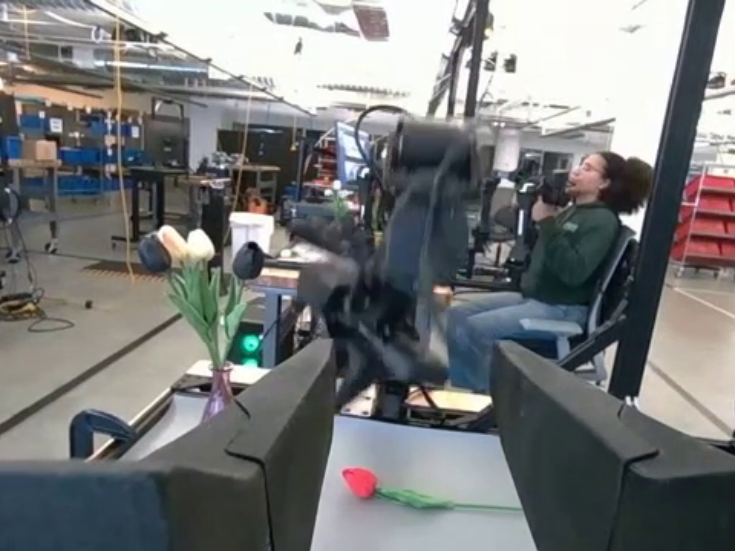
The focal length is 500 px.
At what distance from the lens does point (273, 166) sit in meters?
5.318

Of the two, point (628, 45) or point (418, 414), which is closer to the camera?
point (418, 414)

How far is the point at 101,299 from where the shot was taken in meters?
4.016

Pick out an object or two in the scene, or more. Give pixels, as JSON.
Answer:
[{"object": "seated person", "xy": [564, 251]}]

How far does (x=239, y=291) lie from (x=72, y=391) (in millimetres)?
2499

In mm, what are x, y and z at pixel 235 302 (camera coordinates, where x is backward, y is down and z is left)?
(-618, 33, 164)

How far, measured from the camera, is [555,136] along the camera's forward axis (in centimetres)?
525.6

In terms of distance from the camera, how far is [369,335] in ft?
1.305

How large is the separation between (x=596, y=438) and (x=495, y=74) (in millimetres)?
5389

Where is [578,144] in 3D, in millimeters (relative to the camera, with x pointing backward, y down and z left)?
(-5276, -1402, -2256)

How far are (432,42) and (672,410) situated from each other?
386.0cm

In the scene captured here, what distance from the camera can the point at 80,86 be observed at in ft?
16.728

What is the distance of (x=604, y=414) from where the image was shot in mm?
71

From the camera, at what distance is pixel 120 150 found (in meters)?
5.225

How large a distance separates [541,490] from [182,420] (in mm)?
793

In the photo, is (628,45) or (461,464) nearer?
(461,464)

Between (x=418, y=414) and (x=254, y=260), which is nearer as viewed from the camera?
(x=254, y=260)

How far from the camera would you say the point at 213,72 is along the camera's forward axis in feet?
16.768
